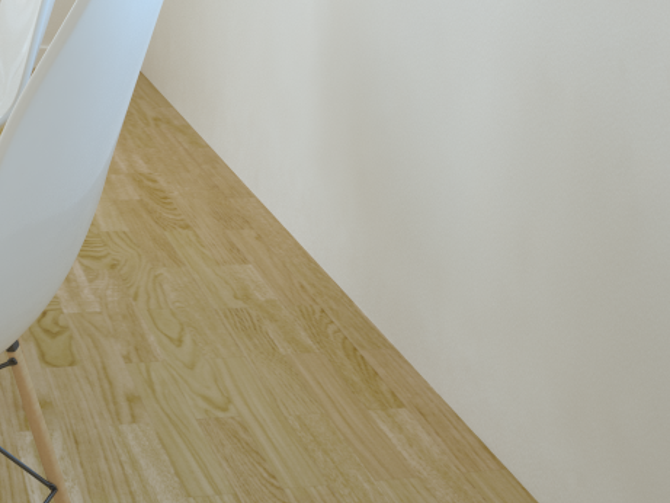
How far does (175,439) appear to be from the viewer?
2.13 metres

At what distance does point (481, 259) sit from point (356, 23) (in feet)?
2.32

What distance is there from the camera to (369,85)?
2.63m

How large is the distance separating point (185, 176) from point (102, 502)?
5.33 ft

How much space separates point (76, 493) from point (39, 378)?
377 millimetres

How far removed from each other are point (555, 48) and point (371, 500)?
0.74 meters

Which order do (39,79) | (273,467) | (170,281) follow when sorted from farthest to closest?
1. (170,281)
2. (273,467)
3. (39,79)

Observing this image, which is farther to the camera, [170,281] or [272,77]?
[272,77]

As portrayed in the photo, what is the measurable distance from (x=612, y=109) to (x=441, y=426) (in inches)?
27.7

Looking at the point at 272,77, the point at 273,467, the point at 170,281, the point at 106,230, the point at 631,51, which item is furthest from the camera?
the point at 272,77

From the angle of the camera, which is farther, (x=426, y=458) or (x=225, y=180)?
(x=225, y=180)

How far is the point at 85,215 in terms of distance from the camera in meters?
1.33

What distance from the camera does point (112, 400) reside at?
7.32 ft

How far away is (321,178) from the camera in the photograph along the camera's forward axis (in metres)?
2.91

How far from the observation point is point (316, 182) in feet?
9.66

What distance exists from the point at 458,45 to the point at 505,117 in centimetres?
21

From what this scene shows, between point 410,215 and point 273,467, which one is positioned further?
point 410,215

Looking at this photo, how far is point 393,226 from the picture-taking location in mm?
2554

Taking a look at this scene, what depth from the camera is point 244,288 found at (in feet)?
9.07

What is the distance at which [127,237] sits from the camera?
9.77 feet

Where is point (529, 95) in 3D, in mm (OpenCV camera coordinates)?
(307, -247, 2040)

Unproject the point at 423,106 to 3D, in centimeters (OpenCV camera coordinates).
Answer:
(17, -27, 240)

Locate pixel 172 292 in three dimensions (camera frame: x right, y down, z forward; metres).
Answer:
(-0.34, 0.09, 2.70)
